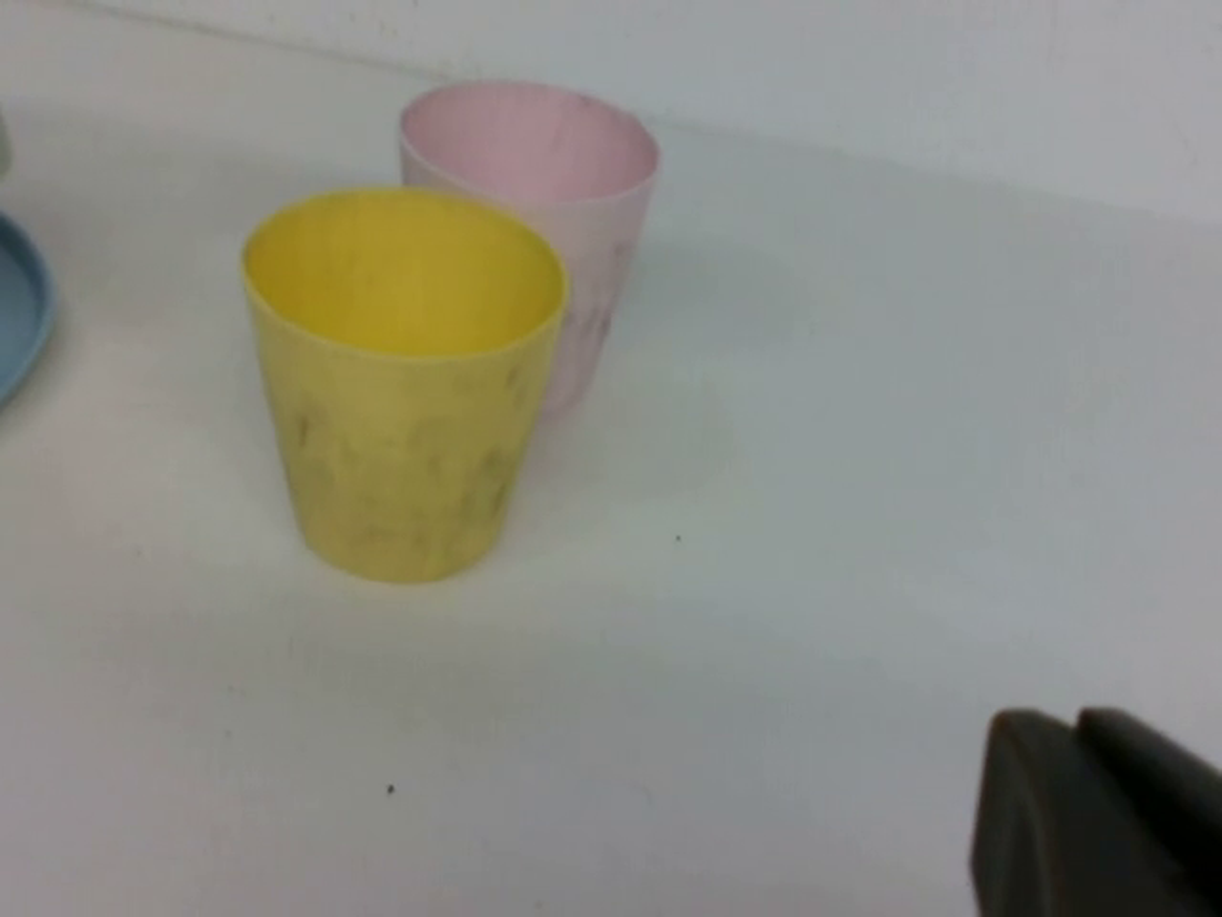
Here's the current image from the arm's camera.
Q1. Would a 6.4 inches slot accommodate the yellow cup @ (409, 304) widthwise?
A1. Yes.

